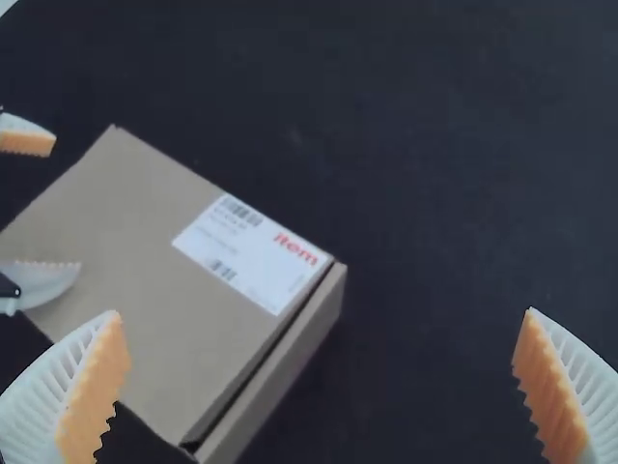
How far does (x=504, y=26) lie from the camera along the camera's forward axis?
1.628 feet

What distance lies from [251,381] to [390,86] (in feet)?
0.997

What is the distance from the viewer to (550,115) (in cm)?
43.9

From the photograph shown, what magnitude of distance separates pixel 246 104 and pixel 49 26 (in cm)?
31.1

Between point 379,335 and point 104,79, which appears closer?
point 379,335

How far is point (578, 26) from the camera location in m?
0.508

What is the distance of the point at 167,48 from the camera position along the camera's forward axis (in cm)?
47.8

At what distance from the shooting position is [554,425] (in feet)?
0.335

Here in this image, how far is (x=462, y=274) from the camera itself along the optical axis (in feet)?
1.212

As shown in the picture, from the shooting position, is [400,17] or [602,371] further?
[400,17]

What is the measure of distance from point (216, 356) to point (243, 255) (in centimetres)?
5.5

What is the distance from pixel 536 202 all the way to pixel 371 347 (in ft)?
0.594

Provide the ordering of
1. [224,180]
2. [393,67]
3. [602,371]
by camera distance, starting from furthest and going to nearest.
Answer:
[393,67]
[224,180]
[602,371]

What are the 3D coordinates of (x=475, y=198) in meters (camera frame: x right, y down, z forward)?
(0.124, -0.035, 0.398)

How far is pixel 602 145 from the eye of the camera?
42.6 cm

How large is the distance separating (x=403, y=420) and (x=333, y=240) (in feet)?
0.452

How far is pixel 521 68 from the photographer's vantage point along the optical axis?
466 mm

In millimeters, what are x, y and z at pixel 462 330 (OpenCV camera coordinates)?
(100, 60, 351)

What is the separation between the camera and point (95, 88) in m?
0.457

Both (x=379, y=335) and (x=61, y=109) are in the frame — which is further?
(x=61, y=109)

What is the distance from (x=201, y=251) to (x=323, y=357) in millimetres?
120

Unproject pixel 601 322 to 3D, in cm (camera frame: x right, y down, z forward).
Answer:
(21.9, 6.1, 35.0)

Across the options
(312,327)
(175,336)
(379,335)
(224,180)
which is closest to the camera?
(175,336)
